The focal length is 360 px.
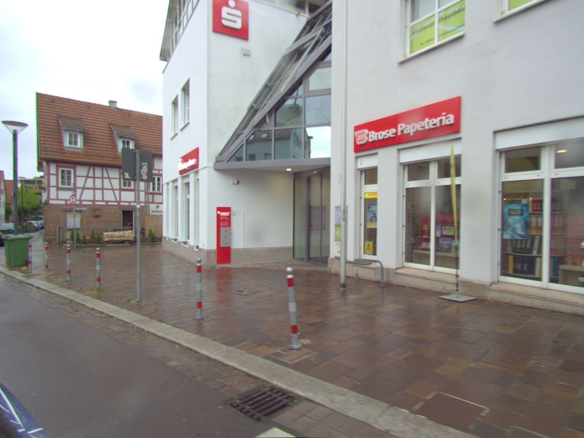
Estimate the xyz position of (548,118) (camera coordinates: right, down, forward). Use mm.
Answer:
(4012, -1526, 5664)

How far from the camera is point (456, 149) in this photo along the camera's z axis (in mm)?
7032

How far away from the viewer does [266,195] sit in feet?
41.0

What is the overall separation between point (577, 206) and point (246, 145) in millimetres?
8376

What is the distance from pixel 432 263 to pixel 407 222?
112 cm

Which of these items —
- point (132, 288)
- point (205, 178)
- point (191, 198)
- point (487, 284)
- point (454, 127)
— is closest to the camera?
point (487, 284)

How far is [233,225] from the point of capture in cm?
1194

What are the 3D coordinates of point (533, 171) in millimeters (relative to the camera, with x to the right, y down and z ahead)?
(4038, -771, 6079)

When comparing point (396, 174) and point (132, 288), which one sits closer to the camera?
point (396, 174)

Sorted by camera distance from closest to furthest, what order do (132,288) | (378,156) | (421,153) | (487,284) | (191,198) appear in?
1. (487,284)
2. (421,153)
3. (378,156)
4. (191,198)
5. (132,288)

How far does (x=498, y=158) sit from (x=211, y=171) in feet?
26.4

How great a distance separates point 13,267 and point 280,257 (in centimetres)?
959

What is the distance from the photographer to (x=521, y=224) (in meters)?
6.26

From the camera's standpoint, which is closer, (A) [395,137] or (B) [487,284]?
(B) [487,284]

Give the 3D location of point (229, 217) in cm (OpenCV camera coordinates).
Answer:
(-203, -5, 1178)

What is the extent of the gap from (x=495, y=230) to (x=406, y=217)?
6.88 ft

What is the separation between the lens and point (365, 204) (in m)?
9.36

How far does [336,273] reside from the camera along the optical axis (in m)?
9.78

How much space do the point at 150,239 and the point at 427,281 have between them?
19.6 meters

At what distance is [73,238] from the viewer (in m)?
23.0

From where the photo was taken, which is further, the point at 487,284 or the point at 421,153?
the point at 421,153

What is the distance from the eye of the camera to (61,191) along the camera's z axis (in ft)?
80.6

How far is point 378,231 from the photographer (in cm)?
946
